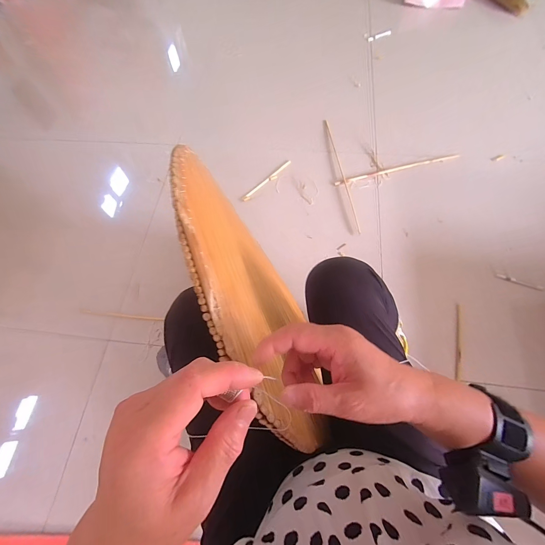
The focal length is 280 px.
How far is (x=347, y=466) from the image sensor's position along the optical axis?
0.34m

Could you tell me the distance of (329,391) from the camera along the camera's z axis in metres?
0.21

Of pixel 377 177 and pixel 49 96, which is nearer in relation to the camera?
pixel 377 177

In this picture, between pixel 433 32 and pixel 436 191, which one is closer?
pixel 436 191

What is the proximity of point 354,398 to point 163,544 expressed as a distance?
0.14m

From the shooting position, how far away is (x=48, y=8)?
1.86 meters

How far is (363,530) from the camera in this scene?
10.02 inches

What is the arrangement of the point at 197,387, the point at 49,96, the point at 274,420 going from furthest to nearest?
the point at 49,96 > the point at 274,420 > the point at 197,387

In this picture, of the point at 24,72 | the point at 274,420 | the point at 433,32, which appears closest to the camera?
the point at 274,420

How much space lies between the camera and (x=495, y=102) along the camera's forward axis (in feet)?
3.88

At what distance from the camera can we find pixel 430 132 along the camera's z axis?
1140 mm

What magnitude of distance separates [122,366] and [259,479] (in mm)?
640

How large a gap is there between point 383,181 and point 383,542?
0.99m

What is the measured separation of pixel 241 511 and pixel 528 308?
985 mm

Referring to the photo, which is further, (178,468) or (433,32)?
(433,32)

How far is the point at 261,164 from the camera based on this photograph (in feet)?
3.63

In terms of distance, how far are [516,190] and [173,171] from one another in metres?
1.09

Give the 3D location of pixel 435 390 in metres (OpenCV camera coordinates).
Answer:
(0.135, 0.097, 0.228)

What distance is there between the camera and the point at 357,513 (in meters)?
0.27

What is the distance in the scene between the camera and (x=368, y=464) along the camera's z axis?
13.09 inches

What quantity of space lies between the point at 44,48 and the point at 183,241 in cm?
268.0

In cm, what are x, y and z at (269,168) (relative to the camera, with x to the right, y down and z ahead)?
(-1.3, -40.3, 107.1)

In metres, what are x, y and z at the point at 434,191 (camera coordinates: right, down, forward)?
(0.567, -0.284, 0.969)
